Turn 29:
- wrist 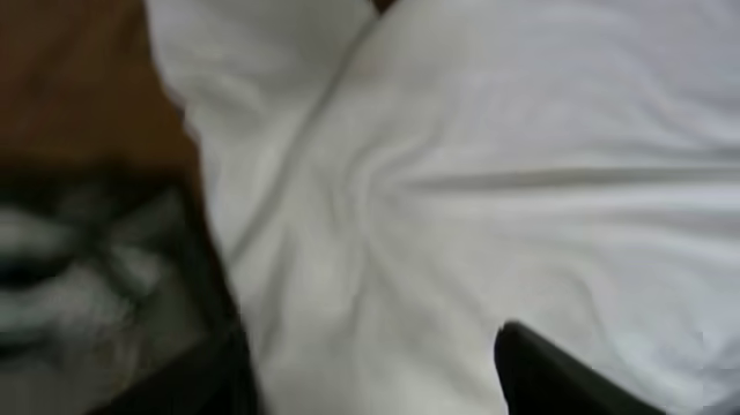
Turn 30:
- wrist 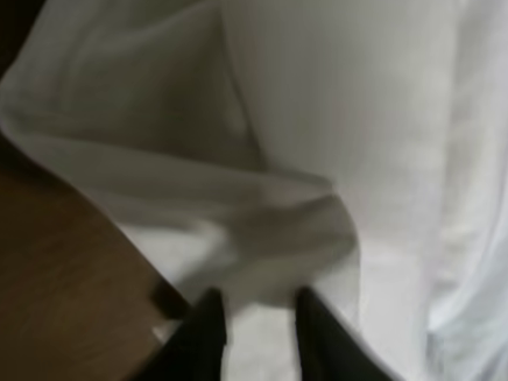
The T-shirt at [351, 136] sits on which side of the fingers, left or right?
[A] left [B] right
[B] right

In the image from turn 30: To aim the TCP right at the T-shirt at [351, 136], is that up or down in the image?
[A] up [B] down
[A] up

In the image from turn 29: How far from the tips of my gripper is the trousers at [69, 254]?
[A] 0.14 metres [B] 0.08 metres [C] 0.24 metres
[C] 0.24 metres

